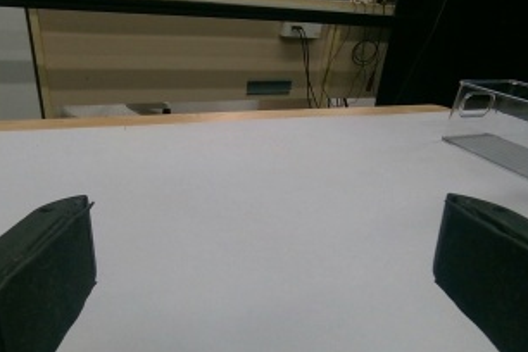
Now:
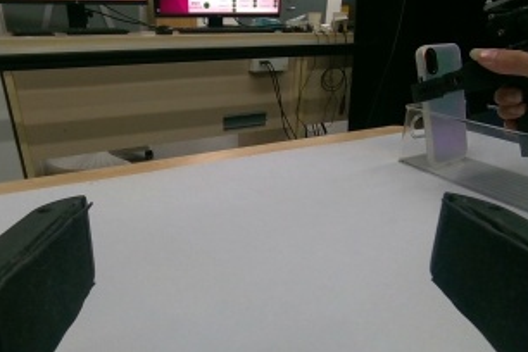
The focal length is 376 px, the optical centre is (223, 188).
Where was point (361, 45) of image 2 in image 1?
[401, 18]
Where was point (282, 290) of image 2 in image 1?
[328, 253]
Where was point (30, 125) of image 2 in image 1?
[52, 69]
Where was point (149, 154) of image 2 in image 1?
[166, 112]
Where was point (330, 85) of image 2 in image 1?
[361, 59]
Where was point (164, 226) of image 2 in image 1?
[203, 178]
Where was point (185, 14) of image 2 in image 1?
out of view
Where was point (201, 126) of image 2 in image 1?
[223, 88]
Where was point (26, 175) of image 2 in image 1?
[44, 116]
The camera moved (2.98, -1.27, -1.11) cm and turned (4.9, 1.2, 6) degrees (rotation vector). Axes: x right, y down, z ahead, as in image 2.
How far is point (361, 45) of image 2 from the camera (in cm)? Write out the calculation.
Match in image 1: (401, 18)
Lens distortion: small
Corrected for the turn = (401, 18) rotated by (-4.9, -1.2, -6) degrees = (369, 40)
Disparity in x = 369 − 361 = 8 px, too small to triangulate
Depth ≈ 139.3 cm
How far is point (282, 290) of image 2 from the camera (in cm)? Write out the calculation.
Match in image 1: (328, 253)
Lens distortion: small
Corrected for the turn = (328, 253) rotated by (-4.9, -1.2, -6) degrees = (329, 275)
Disparity in x = 329 − 282 = 47 px
Pixels from centre = 329 − 223 = 106 px
Depth = (focal length × move right − pixels from centre × move ahead) ÷ disparity = (376 × 2.98 − 106 × (-1.11)) ÷ 47 = (1120.48 − (-117.66)) ÷ 47 = 1238.14 ÷ 47 = 26.3 cm
